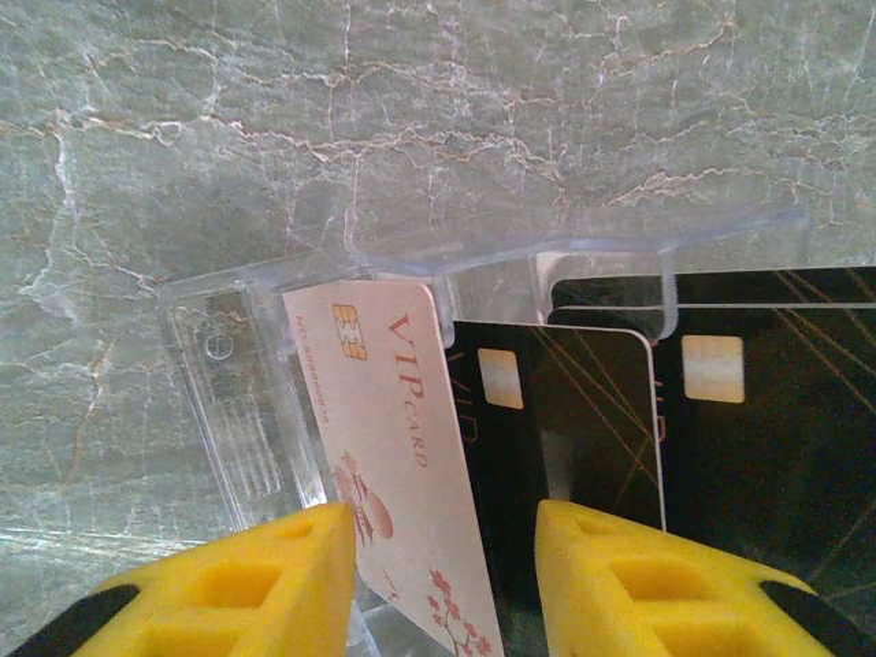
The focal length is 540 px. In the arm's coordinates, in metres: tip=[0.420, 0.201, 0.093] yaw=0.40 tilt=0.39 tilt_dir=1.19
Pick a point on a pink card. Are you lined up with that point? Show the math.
Pink card: pixel (390, 411)
Going straight down, the gripper lands at: (433, 501)
Offset right in the picture ~ -0.005 m
Offset up in the picture ~ 0.015 m
Picture right, in the arm's axes = (cos(yaw), sin(yaw)) = (cos(0.40), sin(0.40)) = (0.921, 0.389)
Picture up, in the arm's axes = (-sin(yaw), cos(yaw)) = (-0.389, 0.921)
Move = offset right * picture right + offset up * picture up = -0.005 * (0.921, 0.389) + 0.015 * (-0.389, 0.921) = (-0.010, 0.012) m
New position = tip + move = (0.420, 0.201) + (-0.010, 0.012) = (0.410, 0.213) m
Distance to move = sqrt((-0.010)**2 + 0.012**2) = 0.016 m
Lined up (within 0.02 m)? 0.016 < 0.02, so yes
